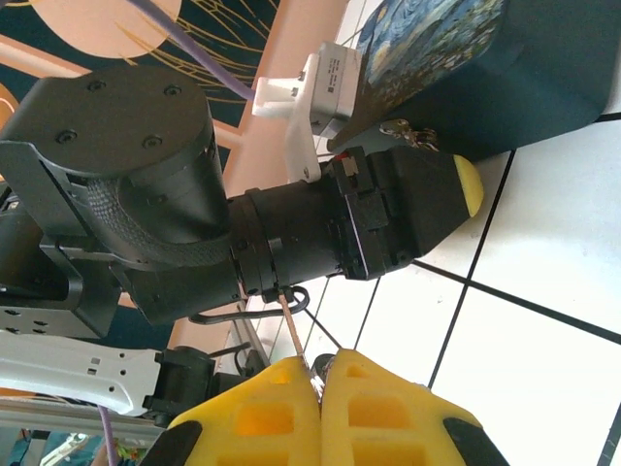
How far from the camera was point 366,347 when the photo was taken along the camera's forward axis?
0.32 metres

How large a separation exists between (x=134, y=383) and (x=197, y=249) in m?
0.33

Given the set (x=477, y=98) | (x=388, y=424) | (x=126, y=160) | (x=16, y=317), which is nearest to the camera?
(x=388, y=424)

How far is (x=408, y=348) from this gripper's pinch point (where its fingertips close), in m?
0.20

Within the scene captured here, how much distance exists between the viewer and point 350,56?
0.21m

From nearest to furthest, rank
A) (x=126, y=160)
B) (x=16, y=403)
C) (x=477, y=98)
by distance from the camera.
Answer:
(x=126, y=160) → (x=477, y=98) → (x=16, y=403)

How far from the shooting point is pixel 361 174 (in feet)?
0.61

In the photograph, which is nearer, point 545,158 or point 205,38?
point 545,158

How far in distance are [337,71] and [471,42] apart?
6.7 centimetres

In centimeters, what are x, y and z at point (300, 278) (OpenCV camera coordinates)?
(-0.5, 2.1, 19.9)

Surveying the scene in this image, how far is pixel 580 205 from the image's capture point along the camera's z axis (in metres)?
0.19

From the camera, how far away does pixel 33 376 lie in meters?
0.36

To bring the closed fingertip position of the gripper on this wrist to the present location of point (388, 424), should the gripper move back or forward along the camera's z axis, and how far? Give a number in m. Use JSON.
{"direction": "back", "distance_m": 0.023}

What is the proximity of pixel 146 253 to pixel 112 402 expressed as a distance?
340 mm

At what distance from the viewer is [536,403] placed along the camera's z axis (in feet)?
0.59

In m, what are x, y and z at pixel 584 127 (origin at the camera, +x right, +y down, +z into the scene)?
(0.142, -0.057, 0.196)

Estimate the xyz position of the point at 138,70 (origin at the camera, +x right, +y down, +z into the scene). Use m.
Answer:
(-0.063, -0.061, 0.138)

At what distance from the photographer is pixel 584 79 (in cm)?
18.2

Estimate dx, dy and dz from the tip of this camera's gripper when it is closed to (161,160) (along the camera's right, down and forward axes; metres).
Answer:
(-0.046, -0.057, 0.020)

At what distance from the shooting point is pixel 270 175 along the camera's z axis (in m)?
0.75

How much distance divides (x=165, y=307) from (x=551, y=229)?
0.644 ft

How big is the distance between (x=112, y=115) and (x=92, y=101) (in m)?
0.01

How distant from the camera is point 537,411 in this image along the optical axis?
17.7 centimetres

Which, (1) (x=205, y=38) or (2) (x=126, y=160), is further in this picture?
(1) (x=205, y=38)

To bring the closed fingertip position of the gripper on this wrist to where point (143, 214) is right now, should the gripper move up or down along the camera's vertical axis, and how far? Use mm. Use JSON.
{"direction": "up", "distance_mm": 42}

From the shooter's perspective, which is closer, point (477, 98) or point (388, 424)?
point (388, 424)

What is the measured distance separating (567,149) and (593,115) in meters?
0.02
